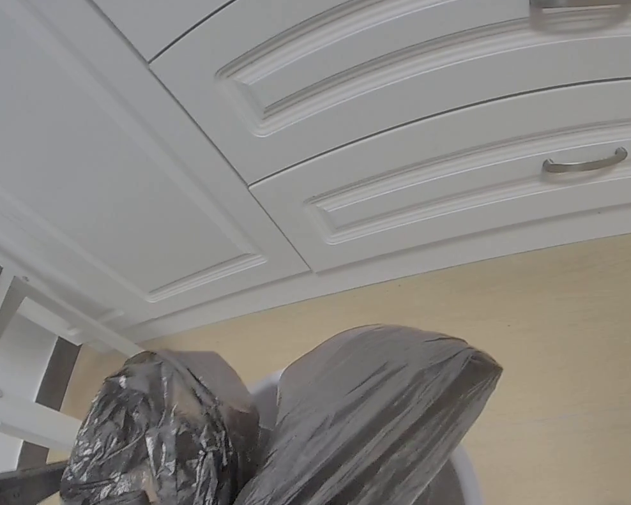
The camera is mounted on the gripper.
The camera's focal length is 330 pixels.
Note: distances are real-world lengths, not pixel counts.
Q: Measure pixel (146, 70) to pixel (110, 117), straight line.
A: 0.078 metres.
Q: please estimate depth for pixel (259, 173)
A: 0.414 metres.
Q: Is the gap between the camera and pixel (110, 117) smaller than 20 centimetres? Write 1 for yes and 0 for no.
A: 0
